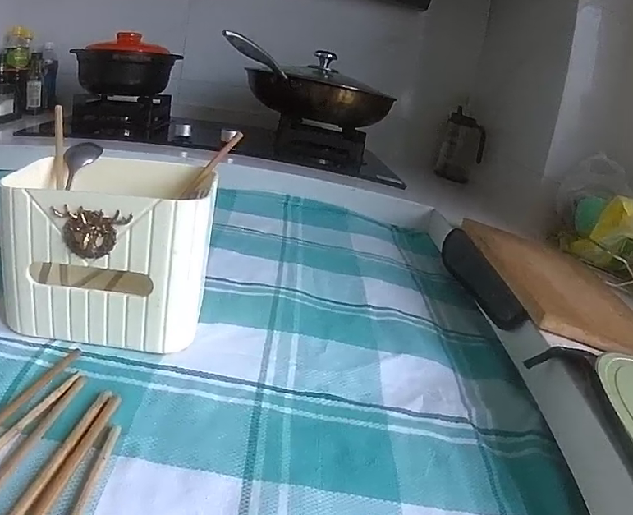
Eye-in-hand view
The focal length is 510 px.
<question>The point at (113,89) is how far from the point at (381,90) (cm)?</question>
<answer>68.2 centimetres.</answer>
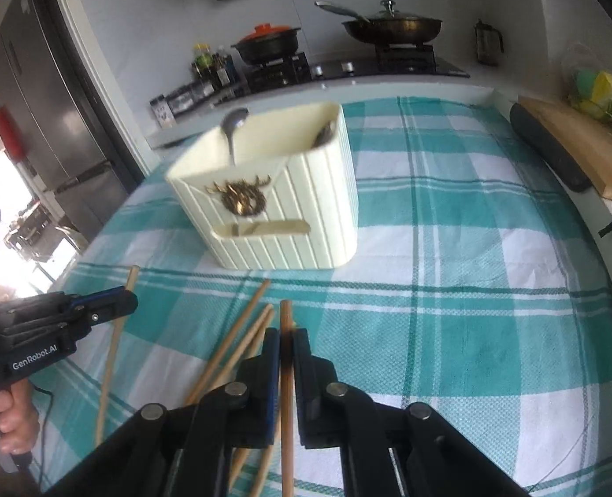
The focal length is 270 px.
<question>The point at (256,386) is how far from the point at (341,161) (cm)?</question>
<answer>17.0 centimetres.</answer>
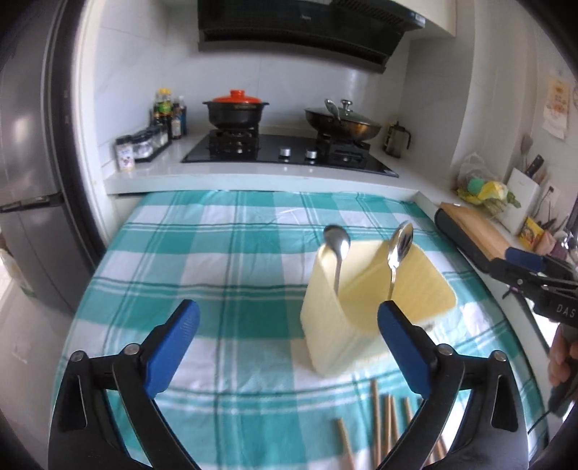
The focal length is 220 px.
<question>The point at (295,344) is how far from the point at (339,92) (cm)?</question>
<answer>111.9 centimetres.</answer>
